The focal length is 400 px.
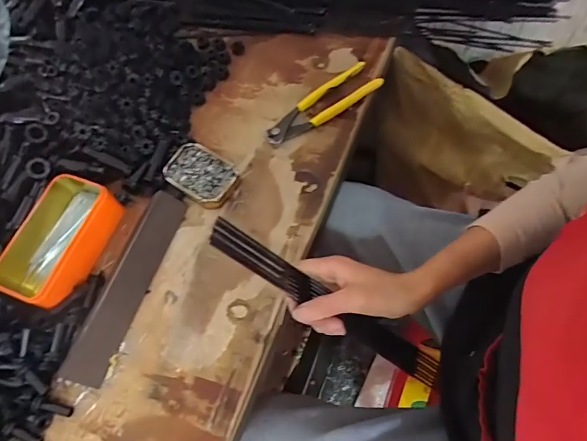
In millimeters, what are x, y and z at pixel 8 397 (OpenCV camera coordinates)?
(-285, 176, 399)

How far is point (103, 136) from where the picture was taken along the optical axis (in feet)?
1.650

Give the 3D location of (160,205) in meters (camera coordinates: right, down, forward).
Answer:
(-0.156, -0.018, 0.470)

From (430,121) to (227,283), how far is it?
428mm

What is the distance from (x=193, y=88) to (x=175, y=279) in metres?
0.259

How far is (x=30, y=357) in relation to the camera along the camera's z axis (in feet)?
1.358

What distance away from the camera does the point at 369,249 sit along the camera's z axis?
0.511 m

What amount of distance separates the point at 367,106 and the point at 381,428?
1.286 ft

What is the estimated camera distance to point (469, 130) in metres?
0.589

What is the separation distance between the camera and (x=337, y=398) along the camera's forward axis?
1048 millimetres

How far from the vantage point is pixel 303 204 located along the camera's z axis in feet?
1.542

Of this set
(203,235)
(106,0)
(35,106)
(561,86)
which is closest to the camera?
(203,235)

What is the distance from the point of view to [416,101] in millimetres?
636

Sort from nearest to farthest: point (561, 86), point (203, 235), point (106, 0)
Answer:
point (203, 235), point (106, 0), point (561, 86)

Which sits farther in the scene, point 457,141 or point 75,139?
point 457,141

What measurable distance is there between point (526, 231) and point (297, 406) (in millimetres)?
319

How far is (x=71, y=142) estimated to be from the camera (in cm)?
51.2

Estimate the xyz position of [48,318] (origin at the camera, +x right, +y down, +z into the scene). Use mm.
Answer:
(-264, 105, 432)

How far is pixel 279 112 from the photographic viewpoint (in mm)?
529

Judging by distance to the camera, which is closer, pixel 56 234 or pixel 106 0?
pixel 56 234

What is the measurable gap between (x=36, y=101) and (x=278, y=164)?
1.085ft

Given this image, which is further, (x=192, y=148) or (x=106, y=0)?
(x=106, y=0)

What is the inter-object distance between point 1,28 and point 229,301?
429 mm
